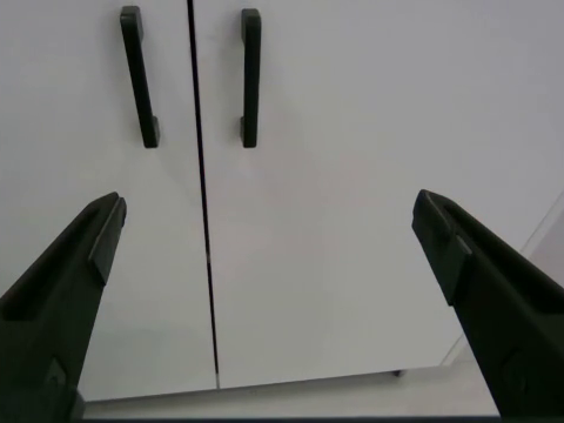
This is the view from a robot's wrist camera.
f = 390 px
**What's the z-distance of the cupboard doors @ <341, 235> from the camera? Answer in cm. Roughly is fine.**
Around 45 centimetres

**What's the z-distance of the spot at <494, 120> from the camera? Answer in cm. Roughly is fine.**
Around 38 centimetres

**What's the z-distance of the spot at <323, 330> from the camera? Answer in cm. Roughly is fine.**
Around 59 centimetres

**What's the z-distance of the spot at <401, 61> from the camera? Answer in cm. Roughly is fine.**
Around 32 centimetres

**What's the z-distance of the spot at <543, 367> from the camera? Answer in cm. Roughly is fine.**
Around 8 centimetres

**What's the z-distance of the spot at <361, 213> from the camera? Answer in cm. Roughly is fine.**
Around 43 centimetres

